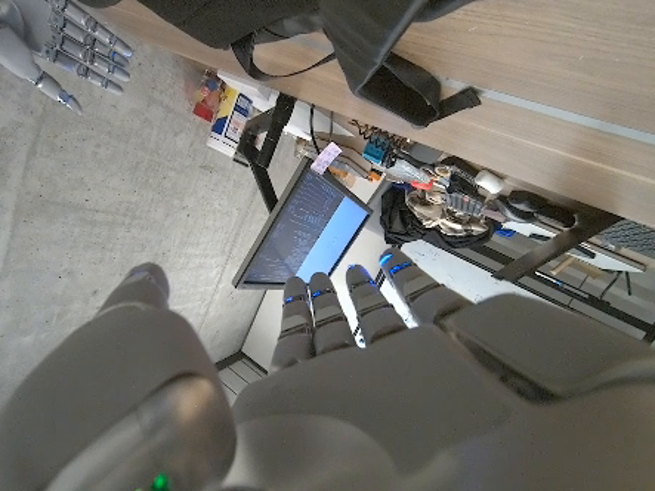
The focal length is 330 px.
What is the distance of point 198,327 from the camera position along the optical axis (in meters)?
1.983

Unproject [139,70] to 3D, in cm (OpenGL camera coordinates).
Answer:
(-60.6, 51.9, -99.7)

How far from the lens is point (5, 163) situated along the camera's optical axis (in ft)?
2.426

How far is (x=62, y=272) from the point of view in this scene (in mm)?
993

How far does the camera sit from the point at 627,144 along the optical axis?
0.404 meters

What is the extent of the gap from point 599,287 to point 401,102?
6.720 feet

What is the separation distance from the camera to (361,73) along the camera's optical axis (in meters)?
0.289

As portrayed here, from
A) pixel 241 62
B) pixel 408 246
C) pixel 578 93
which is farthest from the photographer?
pixel 408 246

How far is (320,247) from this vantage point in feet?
3.701

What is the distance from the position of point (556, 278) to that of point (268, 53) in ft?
6.410

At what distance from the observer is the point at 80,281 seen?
1.072 metres

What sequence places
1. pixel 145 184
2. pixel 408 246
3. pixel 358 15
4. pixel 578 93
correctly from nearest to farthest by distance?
pixel 358 15 < pixel 578 93 < pixel 145 184 < pixel 408 246

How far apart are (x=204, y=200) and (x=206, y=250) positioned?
299 mm

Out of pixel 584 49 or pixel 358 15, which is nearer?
pixel 358 15

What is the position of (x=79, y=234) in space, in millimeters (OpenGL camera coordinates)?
(-852, 38, -998)

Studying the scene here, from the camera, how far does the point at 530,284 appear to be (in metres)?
2.027

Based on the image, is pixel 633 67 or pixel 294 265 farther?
pixel 294 265

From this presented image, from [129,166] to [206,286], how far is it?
36.21 inches

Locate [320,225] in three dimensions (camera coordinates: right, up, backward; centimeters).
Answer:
(-3.2, 5.6, -104.6)

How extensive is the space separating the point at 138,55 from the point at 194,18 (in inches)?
33.53

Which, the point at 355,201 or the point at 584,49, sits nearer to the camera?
the point at 584,49

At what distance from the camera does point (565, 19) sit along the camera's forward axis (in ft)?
0.914

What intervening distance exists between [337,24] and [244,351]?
280.5cm
